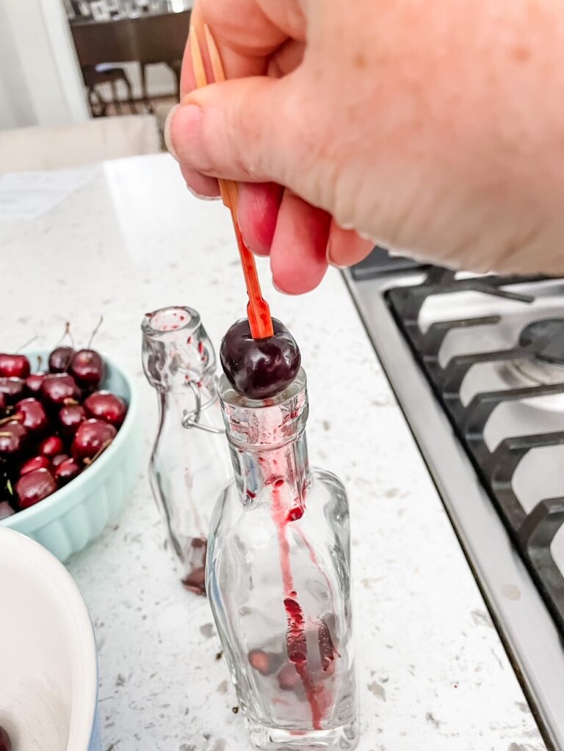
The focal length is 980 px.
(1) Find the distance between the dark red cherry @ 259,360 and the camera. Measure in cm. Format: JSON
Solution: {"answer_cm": 30.4}
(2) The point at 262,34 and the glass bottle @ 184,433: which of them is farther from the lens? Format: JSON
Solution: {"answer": "glass bottle @ 184,433"}
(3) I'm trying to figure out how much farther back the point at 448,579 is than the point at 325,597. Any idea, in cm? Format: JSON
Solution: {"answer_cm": 6.0}
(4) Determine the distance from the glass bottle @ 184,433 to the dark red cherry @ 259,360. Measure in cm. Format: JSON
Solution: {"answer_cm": 13.3}
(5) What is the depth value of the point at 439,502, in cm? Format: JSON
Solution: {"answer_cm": 45.7}
